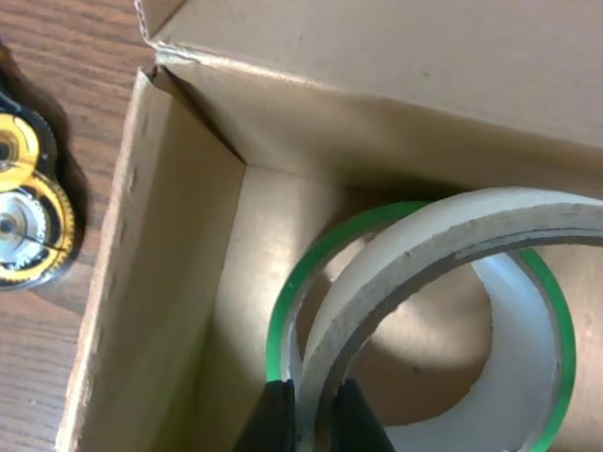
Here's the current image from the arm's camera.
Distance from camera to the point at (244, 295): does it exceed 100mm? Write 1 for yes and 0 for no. 1
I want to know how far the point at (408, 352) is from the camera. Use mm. It's about 186mm away.
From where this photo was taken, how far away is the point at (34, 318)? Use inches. Somewhere near 7.6in.
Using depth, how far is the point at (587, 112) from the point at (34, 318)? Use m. That's roughly 0.197m.
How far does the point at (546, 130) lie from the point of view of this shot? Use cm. It's about 9.2cm away.
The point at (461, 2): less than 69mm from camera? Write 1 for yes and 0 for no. 0
